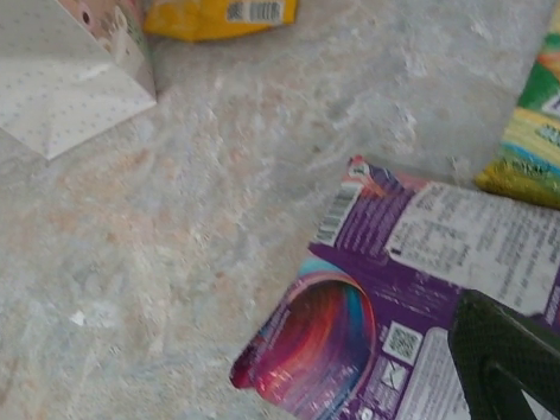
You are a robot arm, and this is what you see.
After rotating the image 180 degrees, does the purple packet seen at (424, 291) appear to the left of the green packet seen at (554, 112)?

no

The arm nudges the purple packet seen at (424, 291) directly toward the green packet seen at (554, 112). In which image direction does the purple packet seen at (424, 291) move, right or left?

right

